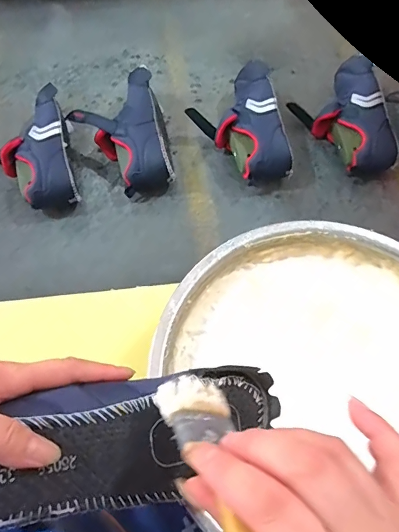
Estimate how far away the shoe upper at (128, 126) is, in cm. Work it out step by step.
Edges: (74, 110), (132, 197)
Real size ≈ 17.2 cm
Size in the image = √((132 - 74)² + (197 - 110)²) = 105 px
Focal length ≈ 410 px
Depth = focal length · real size / size in the image = 410 · 17.2 / 105 = 67.2 cm
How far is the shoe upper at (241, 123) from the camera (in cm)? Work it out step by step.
Edges: (259, 60), (250, 183)
Real size ≈ 20.5 cm
Size in the image = √((259 - 250)² + (183 - 60)²) = 123 px
Depth = focal length · real size / size in the image = 410 · 20.5 / 123 = 68.3 cm
